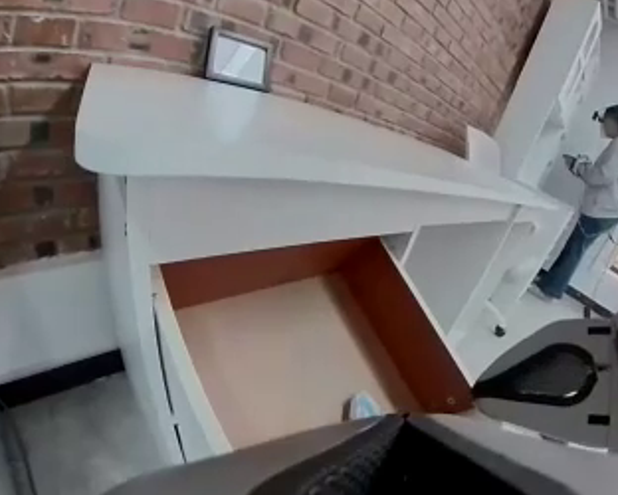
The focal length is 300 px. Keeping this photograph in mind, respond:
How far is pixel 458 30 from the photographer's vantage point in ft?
3.135

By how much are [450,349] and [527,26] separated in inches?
74.98

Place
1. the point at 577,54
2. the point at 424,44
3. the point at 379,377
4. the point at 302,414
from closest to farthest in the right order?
1. the point at 302,414
2. the point at 379,377
3. the point at 424,44
4. the point at 577,54

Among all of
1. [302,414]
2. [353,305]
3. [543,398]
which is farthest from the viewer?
[353,305]

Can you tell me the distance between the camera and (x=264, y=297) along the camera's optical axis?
0.389 m

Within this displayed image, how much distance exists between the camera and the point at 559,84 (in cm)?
112.7

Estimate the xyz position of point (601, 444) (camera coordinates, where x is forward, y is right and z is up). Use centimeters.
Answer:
(9.5, 15.9, -11.6)

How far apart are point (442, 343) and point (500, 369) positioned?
17.3 cm

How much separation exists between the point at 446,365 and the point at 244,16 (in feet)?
2.560

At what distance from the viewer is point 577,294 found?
2072 millimetres

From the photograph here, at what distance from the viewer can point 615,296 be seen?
1.839 metres

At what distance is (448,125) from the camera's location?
1.273m

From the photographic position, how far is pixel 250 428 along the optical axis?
0.920 ft

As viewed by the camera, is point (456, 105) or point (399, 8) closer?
point (399, 8)

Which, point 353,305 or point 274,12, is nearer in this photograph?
point 353,305

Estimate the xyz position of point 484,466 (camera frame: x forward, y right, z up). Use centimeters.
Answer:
(5.6, 4.1, -5.7)

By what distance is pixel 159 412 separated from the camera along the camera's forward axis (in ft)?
0.859

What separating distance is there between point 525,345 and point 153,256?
26.4cm

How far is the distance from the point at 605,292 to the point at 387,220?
3.158m

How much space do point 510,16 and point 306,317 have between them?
169.8 centimetres

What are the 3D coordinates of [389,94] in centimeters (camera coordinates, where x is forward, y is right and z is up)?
(96.2, 25.0, 53.9)

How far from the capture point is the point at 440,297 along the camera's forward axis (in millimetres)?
903

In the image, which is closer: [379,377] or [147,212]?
[147,212]
